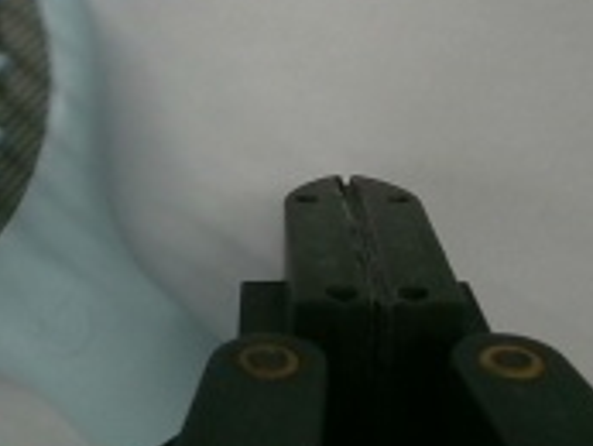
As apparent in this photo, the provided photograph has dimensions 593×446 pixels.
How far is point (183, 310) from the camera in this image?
137mm

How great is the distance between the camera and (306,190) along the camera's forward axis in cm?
11.0

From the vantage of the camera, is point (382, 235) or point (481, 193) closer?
point (382, 235)

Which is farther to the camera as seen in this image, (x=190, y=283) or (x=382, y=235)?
(x=190, y=283)

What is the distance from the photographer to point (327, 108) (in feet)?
0.459

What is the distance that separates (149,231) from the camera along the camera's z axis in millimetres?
138

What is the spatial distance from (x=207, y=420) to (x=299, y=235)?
33mm

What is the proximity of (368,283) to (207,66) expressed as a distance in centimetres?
7.0

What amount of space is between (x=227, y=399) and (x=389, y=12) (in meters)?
0.096

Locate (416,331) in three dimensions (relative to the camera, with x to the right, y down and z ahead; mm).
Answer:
(13, 11, 79)

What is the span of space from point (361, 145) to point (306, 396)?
8.0cm

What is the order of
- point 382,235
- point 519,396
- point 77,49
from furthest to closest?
point 77,49
point 382,235
point 519,396

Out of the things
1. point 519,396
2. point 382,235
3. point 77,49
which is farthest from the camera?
point 77,49

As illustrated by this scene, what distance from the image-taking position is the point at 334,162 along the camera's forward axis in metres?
0.140

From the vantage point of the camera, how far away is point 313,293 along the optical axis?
80 mm

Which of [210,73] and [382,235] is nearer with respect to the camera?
[382,235]

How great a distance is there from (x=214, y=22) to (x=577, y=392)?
0.097 m

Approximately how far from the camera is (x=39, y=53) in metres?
0.130

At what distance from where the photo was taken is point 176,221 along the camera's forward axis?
0.451ft

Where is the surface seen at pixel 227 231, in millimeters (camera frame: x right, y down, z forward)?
(-13, 1, 138)

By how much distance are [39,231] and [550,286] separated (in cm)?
9.5

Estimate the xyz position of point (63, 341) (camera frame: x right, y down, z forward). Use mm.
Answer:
(-41, 21, 132)

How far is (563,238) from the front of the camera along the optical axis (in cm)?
14.3
